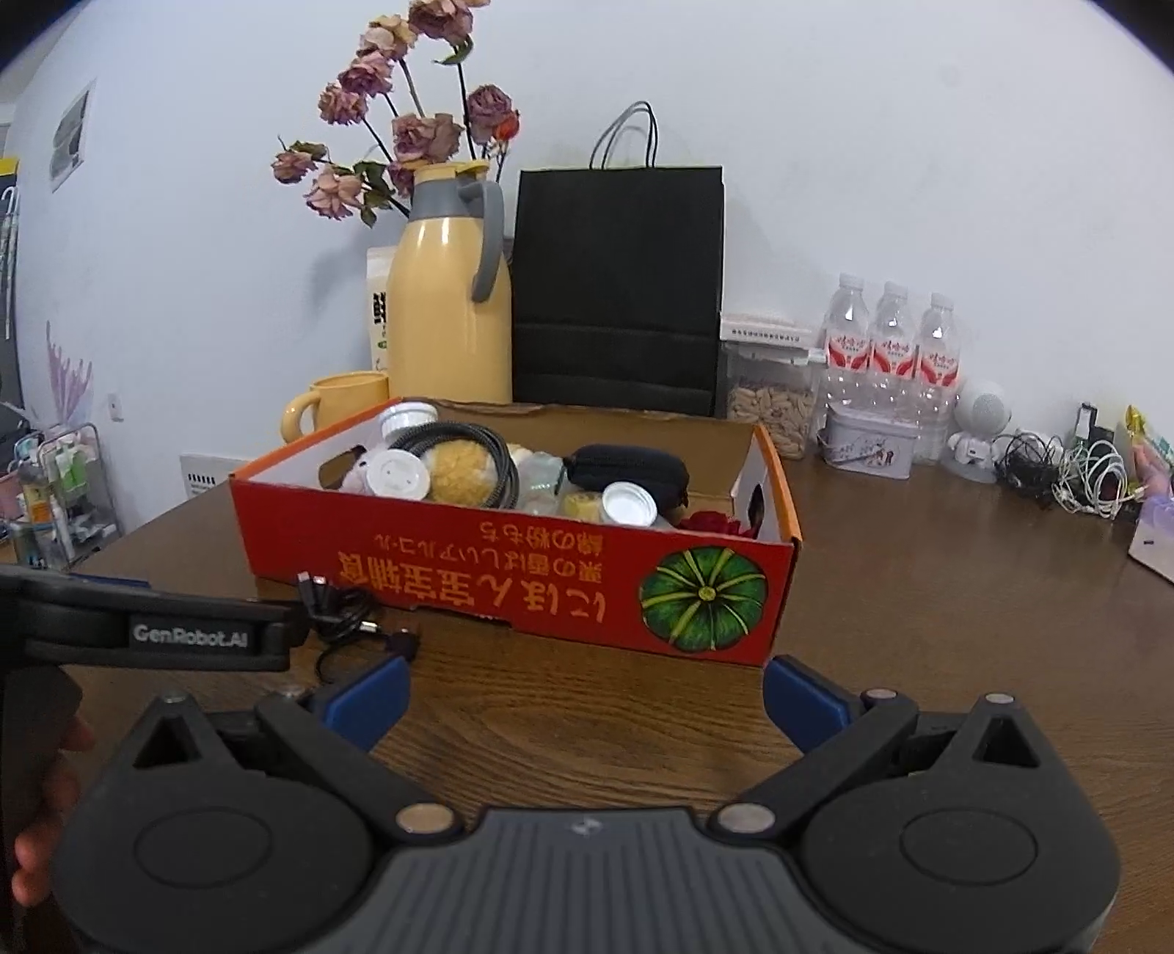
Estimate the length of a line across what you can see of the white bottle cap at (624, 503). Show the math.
Physical span: about 3.0 cm
Edge pixels: (601, 502), (655, 506)
Span in the image = sqrt((655 - 601)^2 + (506 - 502)^2) = 54 px
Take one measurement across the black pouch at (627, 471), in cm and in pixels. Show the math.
Physical span: about 6.9 cm
Edge pixels: (572, 455), (687, 489)
Span in the image = sqrt((687 - 572)^2 + (489 - 455)^2) = 120 px
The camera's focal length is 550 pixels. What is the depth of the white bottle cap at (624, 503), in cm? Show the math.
Depth = focal length * physical span / span in the image = 550 * 3.0 / 54 = 30.6 cm
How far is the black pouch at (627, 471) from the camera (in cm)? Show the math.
Depth = focal length * physical span / span in the image = 550 * 6.9 / 120 = 31.6 cm
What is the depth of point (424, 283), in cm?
49.0
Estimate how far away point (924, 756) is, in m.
0.075
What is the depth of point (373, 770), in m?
0.064
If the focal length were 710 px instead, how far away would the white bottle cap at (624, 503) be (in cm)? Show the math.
Depth = focal length * physical span / span in the image = 710 * 3.0 / 54 = 39.4 cm
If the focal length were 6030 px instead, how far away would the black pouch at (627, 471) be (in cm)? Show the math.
Depth = focal length * physical span / span in the image = 6030 * 6.9 / 120 = 346.7 cm
